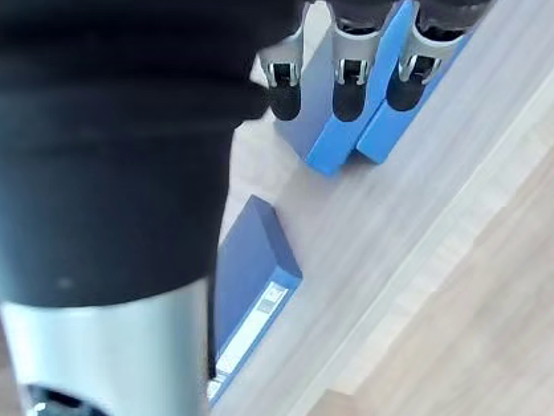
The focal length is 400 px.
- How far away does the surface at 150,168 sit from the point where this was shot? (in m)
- About 0.068 meters.
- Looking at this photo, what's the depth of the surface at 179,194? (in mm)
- About 71 millimeters.
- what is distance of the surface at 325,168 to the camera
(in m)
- About 0.417 meters.
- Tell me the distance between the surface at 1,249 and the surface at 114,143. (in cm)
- About 2.7 centimeters.
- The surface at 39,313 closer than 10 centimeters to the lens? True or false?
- True.
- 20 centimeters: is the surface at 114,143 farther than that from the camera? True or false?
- False.
